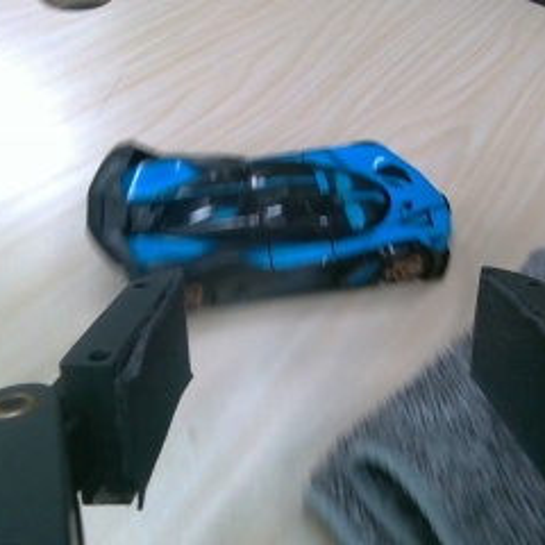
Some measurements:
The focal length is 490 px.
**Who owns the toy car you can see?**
I can't tell from the photo who owns the toy car.

**The car at (x=275, y=223): how long, in inches?**
About 5.7 in.

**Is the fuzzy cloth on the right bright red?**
No, the fuzzy cloth on the right is grey.

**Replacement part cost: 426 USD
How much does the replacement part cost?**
426 USD

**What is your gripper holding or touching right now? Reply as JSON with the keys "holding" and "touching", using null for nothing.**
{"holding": null, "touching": null}

**Looking at the picture, what's the actual width of the car at (x=275, y=223), in inches?**
About 2.4 in.

**Quick one: the car at (x=275, y=223) or the cloth at (x=437, y=478), which is farther out from the camera?**
The car.

